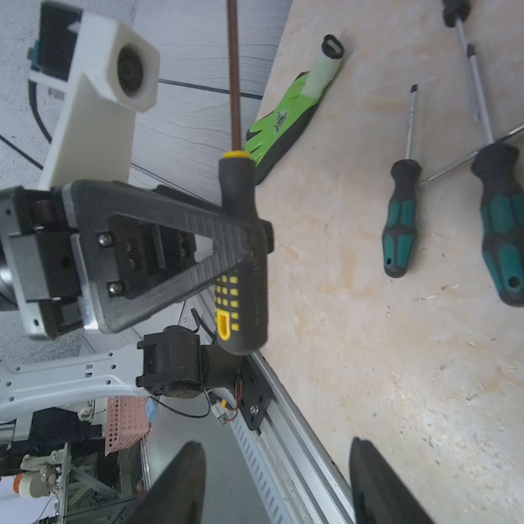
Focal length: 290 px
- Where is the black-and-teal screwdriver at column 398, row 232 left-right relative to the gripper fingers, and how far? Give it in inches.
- right 4.0 inches
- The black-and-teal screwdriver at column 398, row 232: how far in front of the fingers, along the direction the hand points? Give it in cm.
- about 18.3 centimeters
